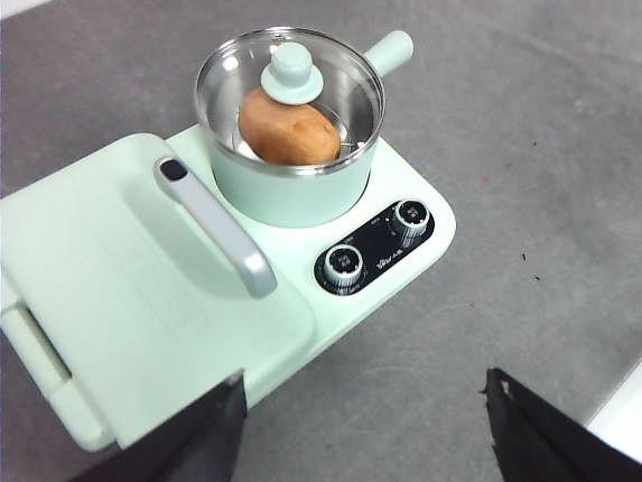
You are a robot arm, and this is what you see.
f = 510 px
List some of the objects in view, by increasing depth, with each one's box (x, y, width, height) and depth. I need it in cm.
1. white plastic object: [261, 41, 63, 64]; 39.4 cm
2. white plastic object: [153, 157, 124, 141]; 39.7 cm
3. mint green electric cooker: [0, 28, 455, 423]; 40.0 cm
4. brown potato: [238, 87, 103, 78]; 42.2 cm
5. mint green pot: [195, 27, 217, 201]; 46.4 cm
6. white plastic object: [364, 30, 49, 47]; 50.4 cm

